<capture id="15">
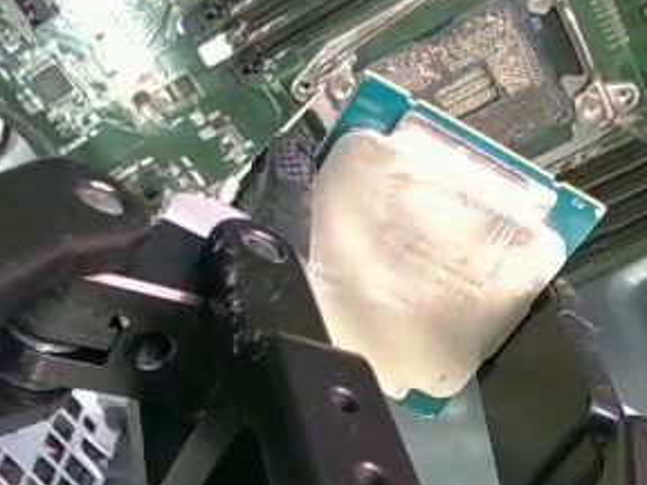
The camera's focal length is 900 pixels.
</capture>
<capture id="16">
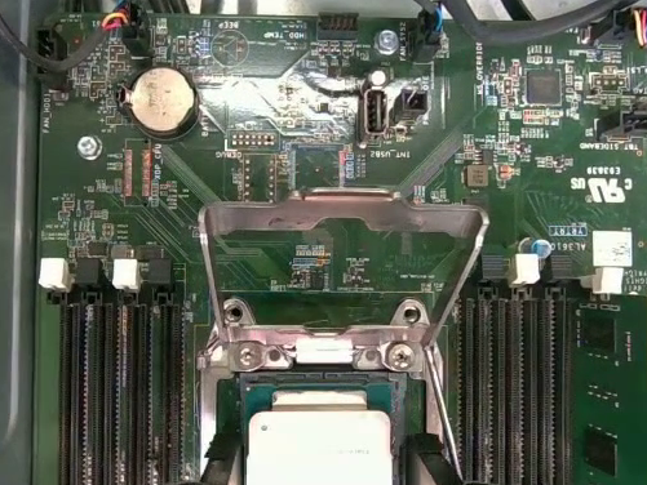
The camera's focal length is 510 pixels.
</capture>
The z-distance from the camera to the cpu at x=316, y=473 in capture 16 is 15.1 cm.
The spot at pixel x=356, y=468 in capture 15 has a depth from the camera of 7.8 cm.
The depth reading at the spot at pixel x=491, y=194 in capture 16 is 16.8 cm.
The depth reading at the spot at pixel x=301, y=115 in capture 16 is 16.5 cm.
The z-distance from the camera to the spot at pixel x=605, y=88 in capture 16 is 17.4 cm.
